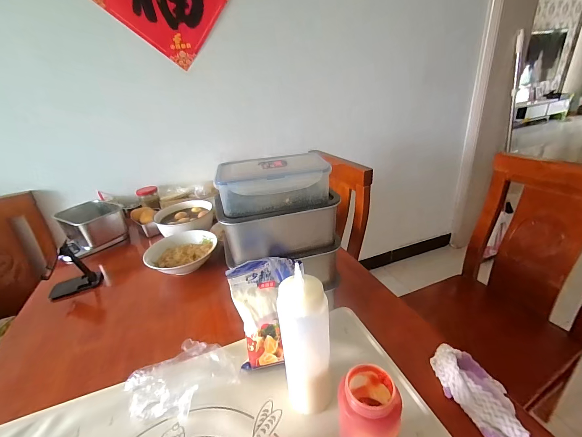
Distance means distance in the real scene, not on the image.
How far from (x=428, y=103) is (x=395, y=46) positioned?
426mm

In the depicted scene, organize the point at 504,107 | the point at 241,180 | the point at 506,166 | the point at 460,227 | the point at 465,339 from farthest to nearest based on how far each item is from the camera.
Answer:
the point at 460,227, the point at 504,107, the point at 465,339, the point at 506,166, the point at 241,180

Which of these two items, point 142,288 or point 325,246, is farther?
point 142,288

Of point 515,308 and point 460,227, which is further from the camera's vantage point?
point 460,227

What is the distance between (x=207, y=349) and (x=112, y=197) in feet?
3.165

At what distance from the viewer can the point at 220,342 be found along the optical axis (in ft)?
1.835

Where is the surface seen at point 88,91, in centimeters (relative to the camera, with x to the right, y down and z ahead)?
(-101.0, -63.2, 138.7)

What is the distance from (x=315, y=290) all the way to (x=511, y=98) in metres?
2.108

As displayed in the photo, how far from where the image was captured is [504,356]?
1.014 meters

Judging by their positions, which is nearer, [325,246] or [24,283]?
[325,246]

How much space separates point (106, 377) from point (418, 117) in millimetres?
2123

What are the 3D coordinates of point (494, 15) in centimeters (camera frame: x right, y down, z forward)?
(112.5, -112.5, 153.9)

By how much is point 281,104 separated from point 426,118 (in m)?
1.015

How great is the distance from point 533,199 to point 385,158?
1230mm

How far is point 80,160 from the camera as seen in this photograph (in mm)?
1299

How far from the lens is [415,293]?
128.5 centimetres

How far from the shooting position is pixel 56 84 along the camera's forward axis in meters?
1.329

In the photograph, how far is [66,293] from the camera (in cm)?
77.0

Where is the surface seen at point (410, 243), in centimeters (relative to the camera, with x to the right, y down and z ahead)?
(87.1, 17.9, 202.3)

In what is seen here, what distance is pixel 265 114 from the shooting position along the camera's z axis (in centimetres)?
169.5

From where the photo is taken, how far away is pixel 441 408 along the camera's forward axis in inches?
16.02

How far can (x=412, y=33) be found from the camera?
172.5 centimetres

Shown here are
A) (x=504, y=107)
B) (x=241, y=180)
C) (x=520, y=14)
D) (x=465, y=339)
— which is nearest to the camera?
(x=241, y=180)
